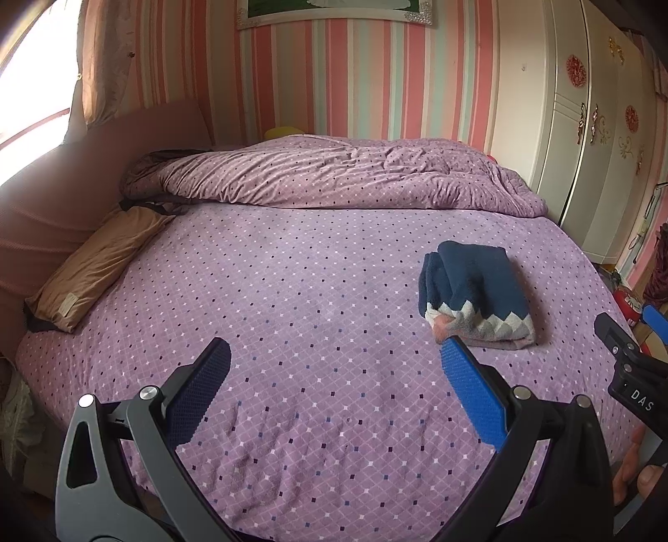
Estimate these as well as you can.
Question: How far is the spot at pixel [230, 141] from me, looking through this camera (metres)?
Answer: Approx. 1.724 metres.

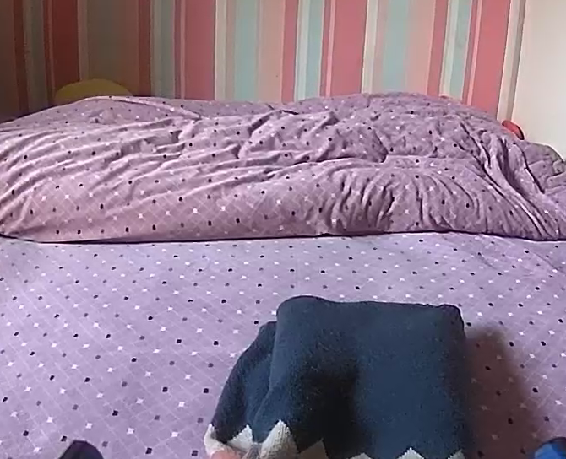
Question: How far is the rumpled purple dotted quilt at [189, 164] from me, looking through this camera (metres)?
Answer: Approx. 1.037 metres.

